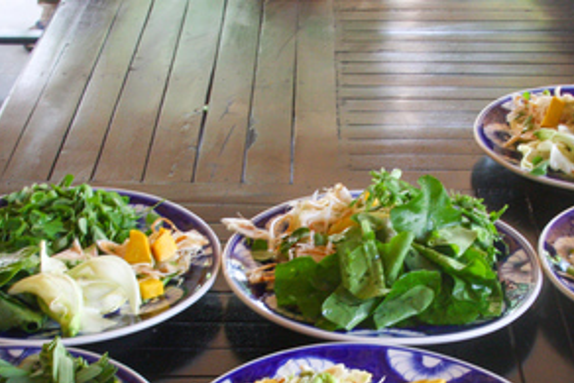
**Question:** How long is the leafy green herb at <401, 262> physically, in centimetres? A rough figure will do. Answer in a sentence.
**Answer:** It comes to about 19 cm.

